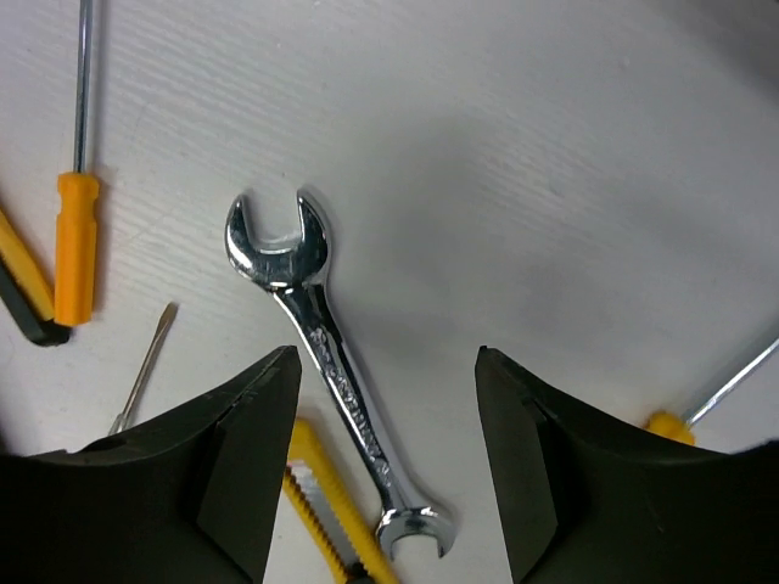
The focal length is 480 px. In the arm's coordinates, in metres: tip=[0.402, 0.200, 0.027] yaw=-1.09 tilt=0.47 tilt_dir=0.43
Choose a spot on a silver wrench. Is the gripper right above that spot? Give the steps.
Silver wrench: at (329, 365)
Spot straight below the gripper: (384, 328)
Error right in the image ≈ -0.020 m
Error up in the image ≈ -0.014 m
Image right, in the arm's axes = (cos(yaw), sin(yaw)) = (cos(-1.09), sin(-1.09)) = (0.462, -0.887)
Image up, in the arm's axes = (-sin(yaw), cos(yaw)) = (0.887, 0.462)
Move = error right × image right + error up × image up = -0.020 × (0.462, -0.887) + (-0.014) × (0.887, 0.462) = (-0.022, 0.011) m
New position = tip + move = (0.402, 0.200) + (-0.022, 0.011) = (0.380, 0.211) m
Length of the move = √((-0.022)² + 0.011²) = 0.025 m
Lined up (within 0.02 m)? 0.025 ≥ 0.02, so no
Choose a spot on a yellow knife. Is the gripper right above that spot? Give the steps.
Yellow knife: at (329, 517)
Spot straight below the gripper: (384, 328)
Error right in the image ≈ -0.024 m
Error up in the image ≈ -0.092 m
Image right, in the arm's axes = (cos(yaw), sin(yaw)) = (cos(-1.09), sin(-1.09)) = (0.462, -0.887)
Image up, in the arm's axes = (-sin(yaw), cos(yaw)) = (0.887, 0.462)
Move = error right × image right + error up × image up = -0.024 × (0.462, -0.887) + (-0.092) × (0.887, 0.462) = (-0.093, -0.021) m
New position = tip + move = (0.402, 0.200) + (-0.093, -0.021) = (0.309, 0.179) m
Length of the move = √((-0.093)² + (-0.021)²) = 0.095 m
Lined up (within 0.02 m)? 0.095 ≥ 0.02, so no
